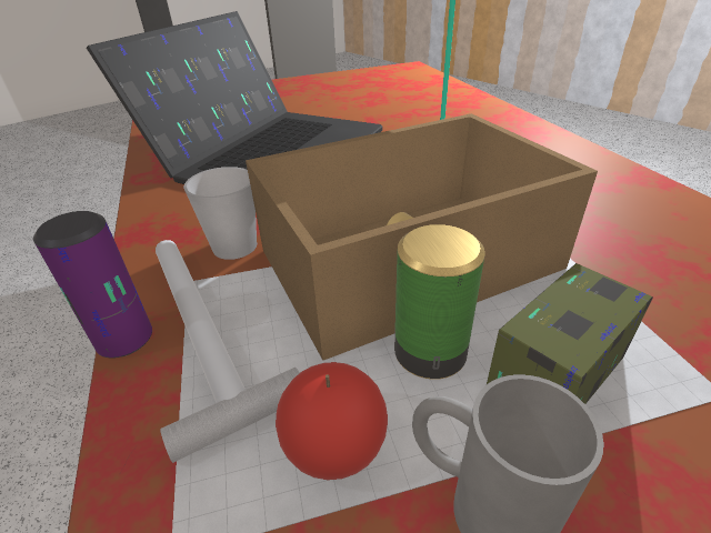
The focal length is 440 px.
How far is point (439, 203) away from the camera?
0.63 meters

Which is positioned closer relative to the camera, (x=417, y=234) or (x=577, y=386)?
(x=577, y=386)

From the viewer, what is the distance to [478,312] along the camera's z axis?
45.2 centimetres

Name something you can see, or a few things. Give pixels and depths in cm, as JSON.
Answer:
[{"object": "mug", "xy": [529, 442], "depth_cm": 28.9}, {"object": "hammer", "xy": [217, 369], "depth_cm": 37.1}, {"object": "laptop", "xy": [209, 98], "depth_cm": 78.9}, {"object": "box", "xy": [571, 332], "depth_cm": 32.5}]

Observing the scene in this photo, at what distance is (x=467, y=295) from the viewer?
331 millimetres

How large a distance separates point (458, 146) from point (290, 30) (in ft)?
4.81

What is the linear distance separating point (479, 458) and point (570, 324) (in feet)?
0.49

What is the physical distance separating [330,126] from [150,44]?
332 mm

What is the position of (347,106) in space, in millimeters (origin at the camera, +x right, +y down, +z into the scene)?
(-19, -366, 1007)

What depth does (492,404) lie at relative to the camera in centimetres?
26.7

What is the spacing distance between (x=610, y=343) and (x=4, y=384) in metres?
1.49

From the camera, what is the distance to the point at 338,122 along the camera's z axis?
0.89 m

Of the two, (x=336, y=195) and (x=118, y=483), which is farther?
(x=336, y=195)

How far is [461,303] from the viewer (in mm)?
333

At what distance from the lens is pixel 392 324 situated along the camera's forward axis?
0.42 metres

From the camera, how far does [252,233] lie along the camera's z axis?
54.0 cm

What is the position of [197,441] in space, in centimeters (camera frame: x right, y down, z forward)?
(-11.7, 12.9, 32.6)

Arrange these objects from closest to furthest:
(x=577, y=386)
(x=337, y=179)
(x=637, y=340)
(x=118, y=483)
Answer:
(x=577, y=386) < (x=118, y=483) < (x=637, y=340) < (x=337, y=179)
